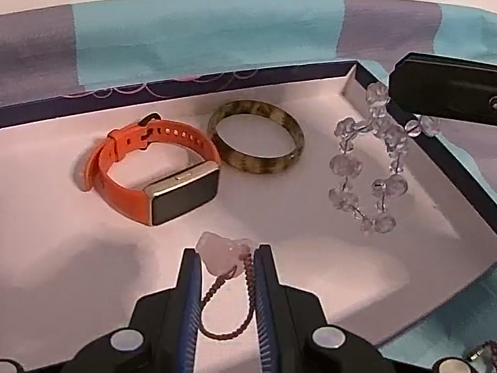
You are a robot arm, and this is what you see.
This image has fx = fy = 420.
With the pale pink stone charm as the destination, does the orange-strapped smartwatch travel closer to the camera or farther from the camera?
closer
Is the orange-strapped smartwatch less wide than 50 mm? (yes/no)
no
Down or up in the picture: which way must the pale pink stone charm go to end up at the orange-strapped smartwatch?
up
